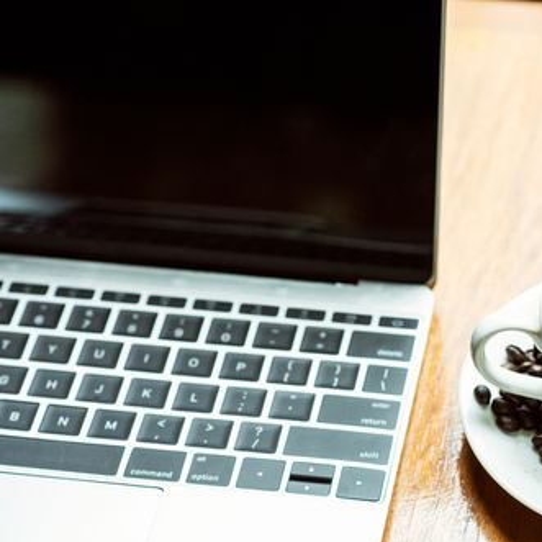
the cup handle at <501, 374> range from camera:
28.1 in
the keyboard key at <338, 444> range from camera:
28.4 in
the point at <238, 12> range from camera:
29.3 in
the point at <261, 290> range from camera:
31.1 in
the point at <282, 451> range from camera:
28.3 in
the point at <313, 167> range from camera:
30.5 in
